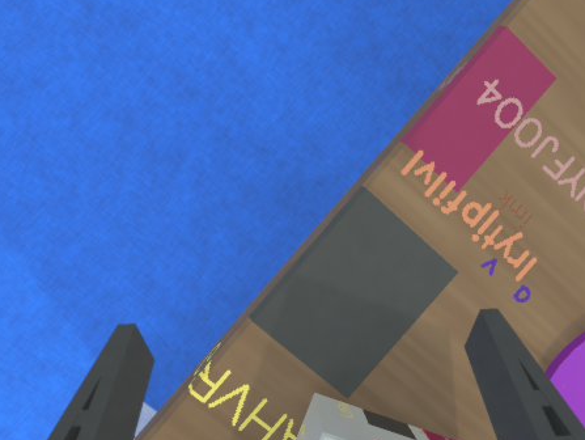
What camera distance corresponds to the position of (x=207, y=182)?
3.156 ft

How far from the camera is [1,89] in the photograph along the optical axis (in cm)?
94.4

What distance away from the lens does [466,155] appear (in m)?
0.139

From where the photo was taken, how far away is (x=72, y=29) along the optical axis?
3.111 feet

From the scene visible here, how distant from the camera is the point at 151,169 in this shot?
0.957 metres

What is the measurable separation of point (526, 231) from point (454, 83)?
5.8 centimetres

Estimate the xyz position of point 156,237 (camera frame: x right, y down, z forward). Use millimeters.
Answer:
(-319, 44, 959)

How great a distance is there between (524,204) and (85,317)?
1023mm

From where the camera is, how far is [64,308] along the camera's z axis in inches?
37.48

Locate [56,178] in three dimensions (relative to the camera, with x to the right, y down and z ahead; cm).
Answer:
(-53.6, -9.1, 94.9)

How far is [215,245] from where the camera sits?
96.4cm

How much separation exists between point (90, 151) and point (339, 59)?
0.612 m

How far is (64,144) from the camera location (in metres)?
0.949

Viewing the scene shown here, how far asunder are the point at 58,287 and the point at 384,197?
3.322 ft

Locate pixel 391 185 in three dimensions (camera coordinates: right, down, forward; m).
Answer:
(0.034, -0.012, 0.138)

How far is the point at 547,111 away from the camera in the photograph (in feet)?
0.458

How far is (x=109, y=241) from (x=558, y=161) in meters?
0.970
